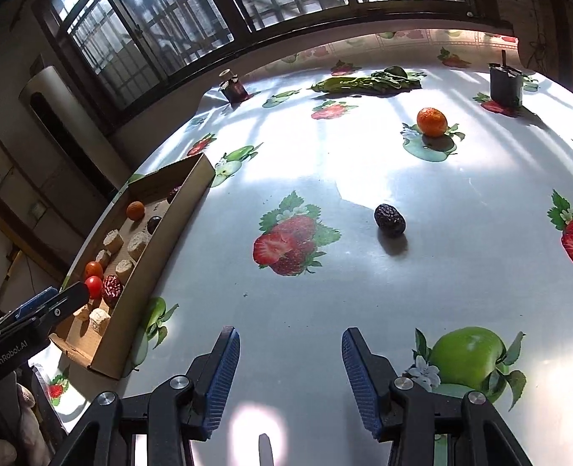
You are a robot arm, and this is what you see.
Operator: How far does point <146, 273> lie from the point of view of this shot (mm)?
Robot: Around 228 mm
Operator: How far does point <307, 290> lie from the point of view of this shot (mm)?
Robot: Around 174 mm
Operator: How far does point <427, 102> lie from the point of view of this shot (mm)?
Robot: Around 297 mm
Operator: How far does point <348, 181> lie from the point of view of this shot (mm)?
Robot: Around 234 mm
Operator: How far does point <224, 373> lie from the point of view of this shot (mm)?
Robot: Around 83 mm
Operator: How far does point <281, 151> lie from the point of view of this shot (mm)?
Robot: Around 320 mm
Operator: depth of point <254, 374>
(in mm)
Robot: Around 145 mm
